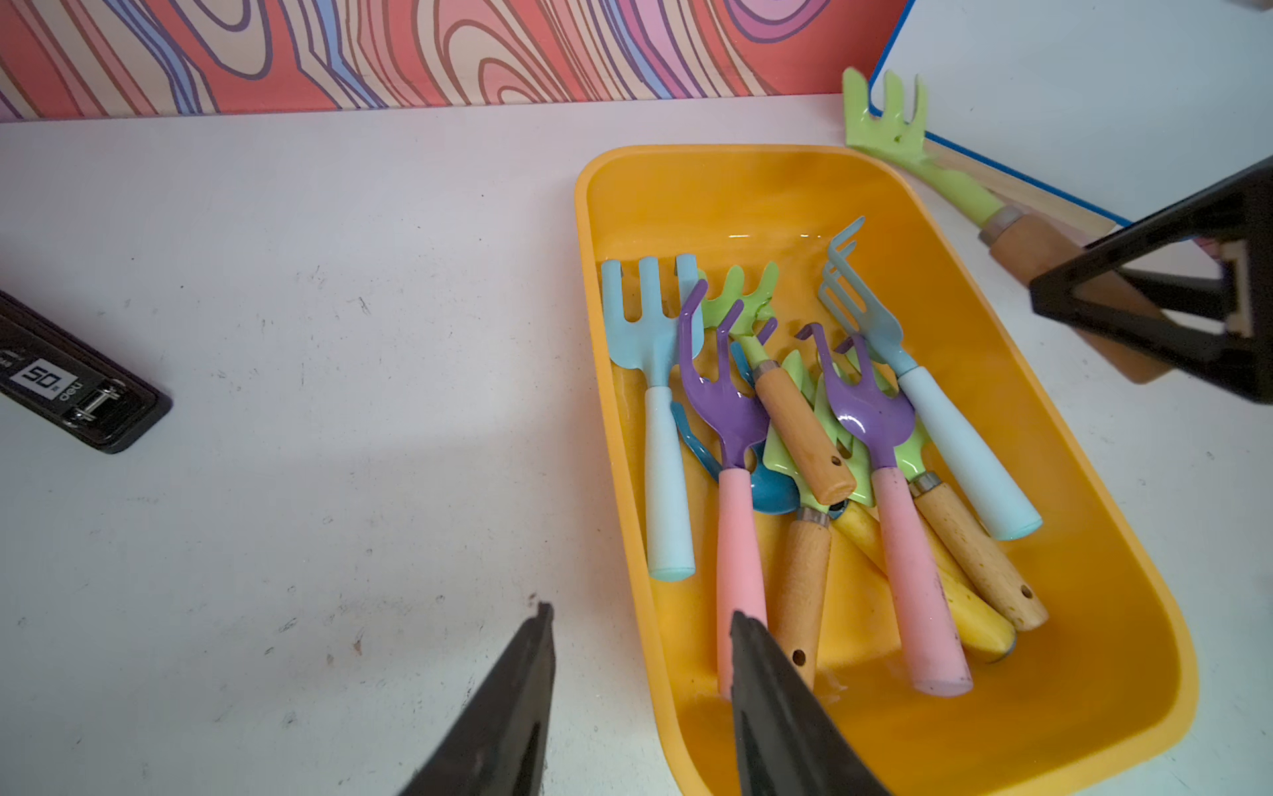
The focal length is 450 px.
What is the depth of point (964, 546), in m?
0.260
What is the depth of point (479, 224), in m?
0.350
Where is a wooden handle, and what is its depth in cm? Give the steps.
Position in the image: (815, 454)
Opposite edges: (761, 363), (842, 500)
Size in the image = √((842 - 761)² + (500 - 363)²) = 159 px
True size ≈ 9.0 cm
Depth = focal length · true size / size in the image = 450 · 9.0 / 159 = 25.5 cm
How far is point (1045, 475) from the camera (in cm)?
24.9
